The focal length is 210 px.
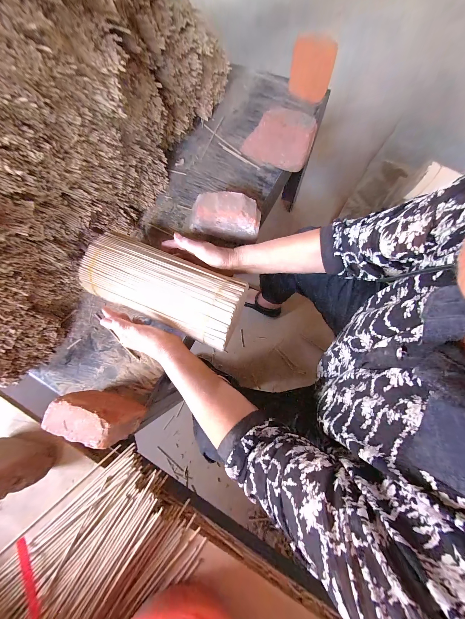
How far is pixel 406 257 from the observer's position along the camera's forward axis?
28.0cm

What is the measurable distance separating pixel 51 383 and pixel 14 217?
1.100 feet

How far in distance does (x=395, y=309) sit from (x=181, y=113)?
69.7 centimetres

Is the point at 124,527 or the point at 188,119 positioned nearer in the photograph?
the point at 124,527

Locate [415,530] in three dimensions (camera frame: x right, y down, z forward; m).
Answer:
(0.119, 0.144, 0.134)

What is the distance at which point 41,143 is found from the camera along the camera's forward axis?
0.333 metres

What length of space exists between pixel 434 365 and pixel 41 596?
634mm

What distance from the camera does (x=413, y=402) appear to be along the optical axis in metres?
0.182

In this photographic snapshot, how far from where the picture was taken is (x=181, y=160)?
58.9cm

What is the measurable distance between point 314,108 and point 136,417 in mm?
950

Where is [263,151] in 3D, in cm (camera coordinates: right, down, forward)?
(8.0, -41.2, 53.9)

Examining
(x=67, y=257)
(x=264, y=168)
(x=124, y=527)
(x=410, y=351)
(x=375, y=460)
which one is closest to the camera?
(x=375, y=460)

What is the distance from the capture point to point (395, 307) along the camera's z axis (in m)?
0.255

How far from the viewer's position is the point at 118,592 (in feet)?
1.069

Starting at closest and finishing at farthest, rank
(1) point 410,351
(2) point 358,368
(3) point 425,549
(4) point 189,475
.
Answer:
(3) point 425,549
(1) point 410,351
(2) point 358,368
(4) point 189,475

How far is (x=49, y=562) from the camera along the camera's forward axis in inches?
13.42

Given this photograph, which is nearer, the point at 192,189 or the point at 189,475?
the point at 192,189

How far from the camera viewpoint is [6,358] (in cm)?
39.3

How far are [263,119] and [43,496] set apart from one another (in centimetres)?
89.2

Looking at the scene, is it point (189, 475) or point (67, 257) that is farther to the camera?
point (189, 475)

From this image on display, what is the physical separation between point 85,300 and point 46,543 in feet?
1.461

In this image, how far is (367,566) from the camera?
5.32 inches

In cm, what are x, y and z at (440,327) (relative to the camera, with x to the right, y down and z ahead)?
(15.9, 1.4, 15.8)
